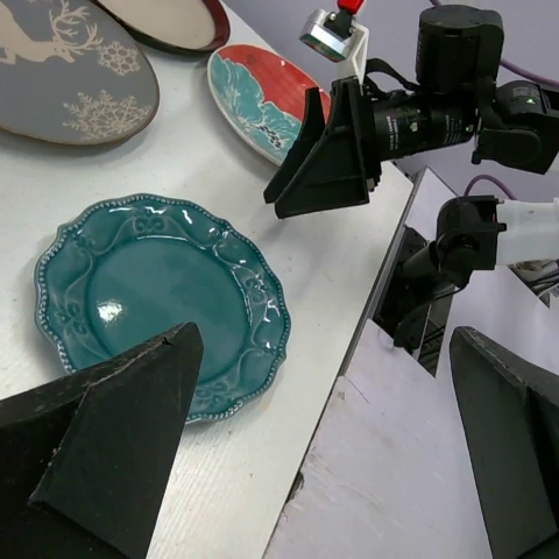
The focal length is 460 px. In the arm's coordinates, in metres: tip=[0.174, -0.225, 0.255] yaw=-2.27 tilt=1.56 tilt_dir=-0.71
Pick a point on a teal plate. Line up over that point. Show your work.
Teal plate: pixel (144, 264)
Spot straight below the gripper: (115, 489)
Gap right in the image ≈ -0.030 m, after correcting for the viewing angle (in raw pixels, the point is right of the landing spot)
Gap up in the image ≈ 0.172 m
Image right, in the arm's axes = (cos(yaw), sin(yaw)) = (cos(-2.27), sin(-2.27)) = (-0.644, -0.765)
Image up, in the arm's axes = (-sin(yaw), cos(yaw)) = (0.765, -0.644)
Move = gap right × image right + gap up × image up = -0.030 × (-0.644, -0.765) + 0.172 × (0.765, -0.644) = (0.151, -0.088) m
New position = tip + move = (0.174, -0.225) + (0.151, -0.088) = (0.325, -0.313) m
Length of the move = √(0.151² + (-0.088)²) = 0.175 m
Lined up already (within 0.02 m)? 0.175 ≥ 0.02, so no
